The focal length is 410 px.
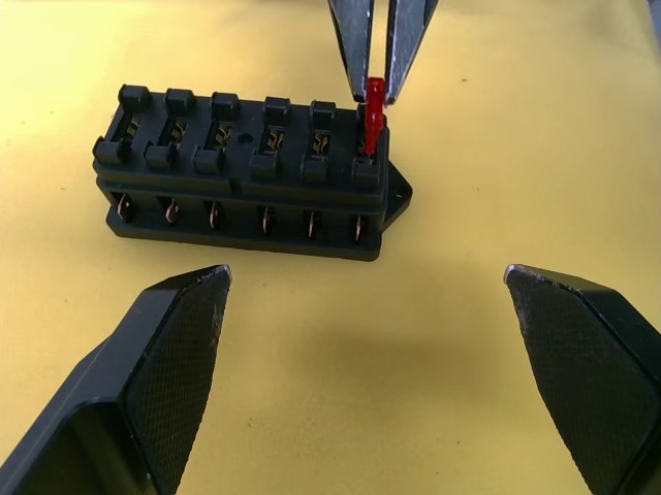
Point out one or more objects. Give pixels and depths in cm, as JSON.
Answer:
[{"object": "red fuse", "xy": [376, 101], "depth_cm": 11.8}, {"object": "box", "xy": [247, 191], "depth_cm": 13.3}]

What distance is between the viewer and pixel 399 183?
0.502ft

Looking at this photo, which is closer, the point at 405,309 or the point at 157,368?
the point at 157,368

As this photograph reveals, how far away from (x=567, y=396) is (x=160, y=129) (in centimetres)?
13.8

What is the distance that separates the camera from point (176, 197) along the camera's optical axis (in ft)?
0.45

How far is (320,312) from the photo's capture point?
0.464 feet

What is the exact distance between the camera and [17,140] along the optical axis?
0.560 feet

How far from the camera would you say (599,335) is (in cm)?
6.8

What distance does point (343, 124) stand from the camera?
138mm

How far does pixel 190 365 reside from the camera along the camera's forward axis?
7.6 centimetres

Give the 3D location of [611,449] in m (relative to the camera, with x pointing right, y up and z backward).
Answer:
(0.047, -0.033, -0.066)

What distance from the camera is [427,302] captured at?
14.1 cm

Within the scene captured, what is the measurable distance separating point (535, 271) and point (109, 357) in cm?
8.7

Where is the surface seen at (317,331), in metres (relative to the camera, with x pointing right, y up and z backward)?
(-0.004, -0.029, -0.138)

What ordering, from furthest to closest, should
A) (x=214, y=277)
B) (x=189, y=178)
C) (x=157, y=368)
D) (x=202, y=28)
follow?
1. (x=202, y=28)
2. (x=189, y=178)
3. (x=214, y=277)
4. (x=157, y=368)

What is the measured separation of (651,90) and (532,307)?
176 millimetres

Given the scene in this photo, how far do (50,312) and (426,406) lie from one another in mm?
130

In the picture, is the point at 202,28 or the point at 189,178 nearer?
the point at 189,178
